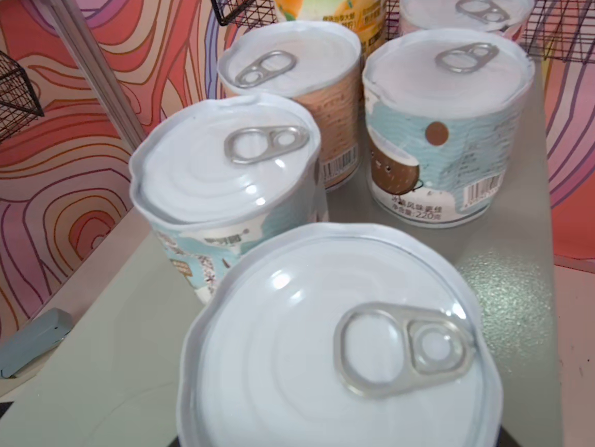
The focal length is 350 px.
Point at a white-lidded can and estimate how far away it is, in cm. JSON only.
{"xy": [340, 395], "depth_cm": 7.3}
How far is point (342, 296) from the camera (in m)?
0.086
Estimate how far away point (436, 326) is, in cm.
7.9
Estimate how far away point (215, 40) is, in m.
0.555
